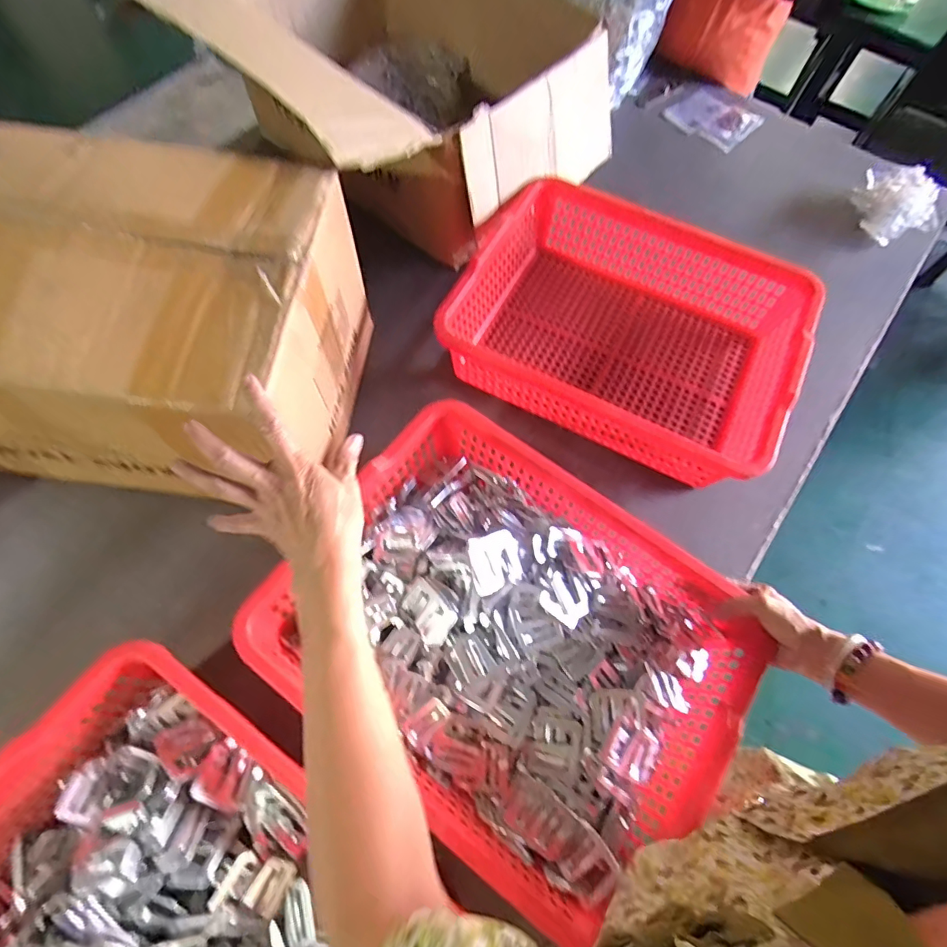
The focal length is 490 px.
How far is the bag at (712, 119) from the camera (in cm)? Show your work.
Endpoints: (676, 97), (749, 135)
Real size ≈ 17.1 cm
Size in the image = √((749 − 676)² + (135 − 97)²) = 82 px
Distance = focal length × real size ÷ size in the image = 490 × 17.1 ÷ 82 = 102.2 cm
